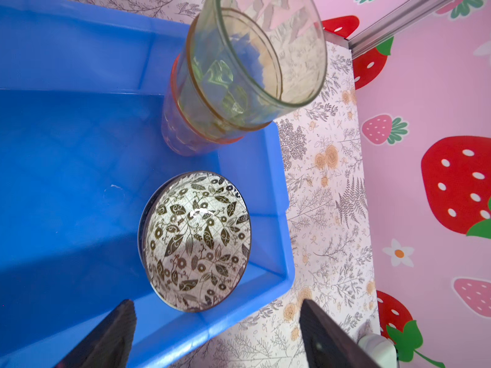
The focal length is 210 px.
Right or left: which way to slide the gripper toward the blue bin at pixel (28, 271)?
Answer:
Left.
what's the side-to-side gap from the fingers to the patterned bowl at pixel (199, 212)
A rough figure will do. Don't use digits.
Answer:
Left by twenty-one millimetres.
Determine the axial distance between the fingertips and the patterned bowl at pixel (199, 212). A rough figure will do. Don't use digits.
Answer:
One hundred forty-four millimetres.
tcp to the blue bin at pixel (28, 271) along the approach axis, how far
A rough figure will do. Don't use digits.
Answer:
Seventy-eight millimetres.
